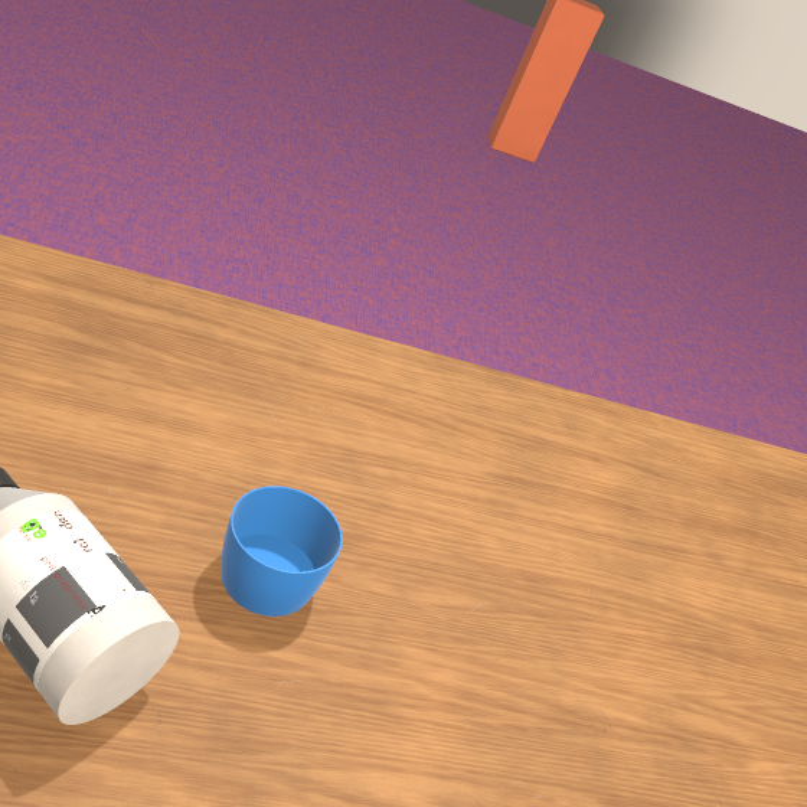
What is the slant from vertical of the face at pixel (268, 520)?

7°

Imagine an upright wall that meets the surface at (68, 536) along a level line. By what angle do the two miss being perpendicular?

10°

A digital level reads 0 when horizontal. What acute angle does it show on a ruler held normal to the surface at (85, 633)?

61°

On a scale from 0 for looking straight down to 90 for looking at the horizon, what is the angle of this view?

55°

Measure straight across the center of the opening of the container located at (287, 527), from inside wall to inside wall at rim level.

2.2 inches

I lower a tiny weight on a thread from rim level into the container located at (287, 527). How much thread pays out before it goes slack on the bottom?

1.3 inches

